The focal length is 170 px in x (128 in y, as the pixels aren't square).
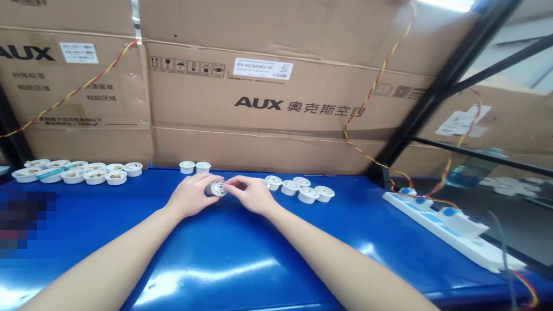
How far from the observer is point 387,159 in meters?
0.77

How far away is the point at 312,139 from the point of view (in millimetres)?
599

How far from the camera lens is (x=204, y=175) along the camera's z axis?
0.36 m

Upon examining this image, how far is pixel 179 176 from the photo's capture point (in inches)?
19.46

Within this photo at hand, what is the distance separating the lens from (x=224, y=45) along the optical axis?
34.6cm

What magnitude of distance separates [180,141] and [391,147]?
71.7cm

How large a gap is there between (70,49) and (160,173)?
45.3cm

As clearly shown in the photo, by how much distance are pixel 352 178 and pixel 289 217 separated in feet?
1.59

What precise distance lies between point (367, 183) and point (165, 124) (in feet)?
2.53

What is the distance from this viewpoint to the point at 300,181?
56.5cm

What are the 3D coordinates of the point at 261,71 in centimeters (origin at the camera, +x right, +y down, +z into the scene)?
(-3.5, -27.5, 41.2)

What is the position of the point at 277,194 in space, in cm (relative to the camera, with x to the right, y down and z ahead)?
(-0.6, 16.0, 58.2)

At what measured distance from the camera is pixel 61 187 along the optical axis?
0.30 meters

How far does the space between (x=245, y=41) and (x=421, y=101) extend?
57.2 cm

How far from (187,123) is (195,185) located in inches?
9.76

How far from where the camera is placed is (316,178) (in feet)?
2.32

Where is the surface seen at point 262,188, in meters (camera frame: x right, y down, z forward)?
(-0.033, 0.092, 0.374)

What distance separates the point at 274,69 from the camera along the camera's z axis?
41.9 centimetres
